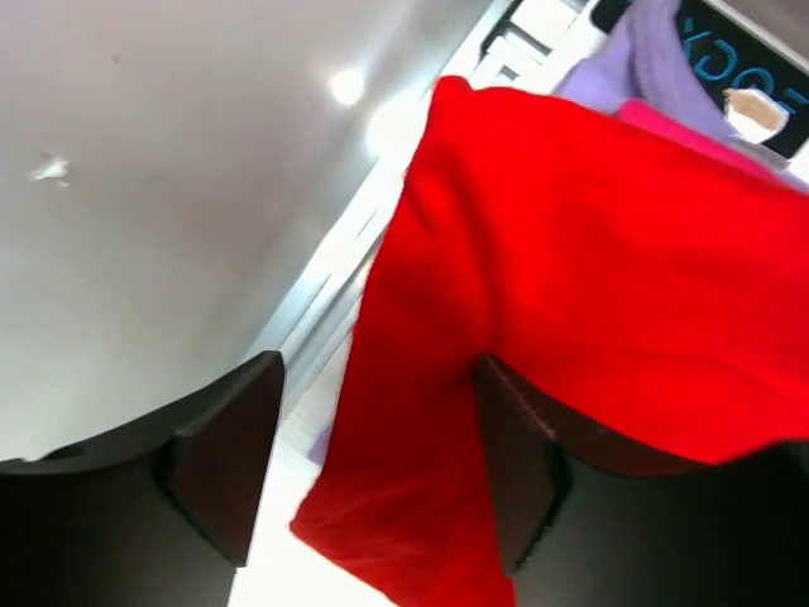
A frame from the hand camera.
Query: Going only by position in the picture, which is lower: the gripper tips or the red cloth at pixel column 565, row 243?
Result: the gripper tips
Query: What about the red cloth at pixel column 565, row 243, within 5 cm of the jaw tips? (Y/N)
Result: N
